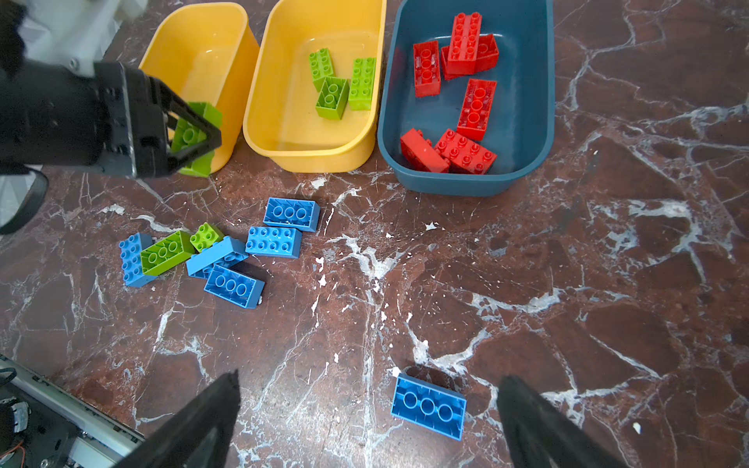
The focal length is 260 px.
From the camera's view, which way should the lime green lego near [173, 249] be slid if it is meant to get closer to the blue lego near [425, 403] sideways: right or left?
right
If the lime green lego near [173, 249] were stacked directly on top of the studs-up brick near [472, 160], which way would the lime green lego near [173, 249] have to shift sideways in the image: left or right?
right
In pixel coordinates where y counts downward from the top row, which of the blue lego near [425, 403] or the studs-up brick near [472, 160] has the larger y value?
the blue lego
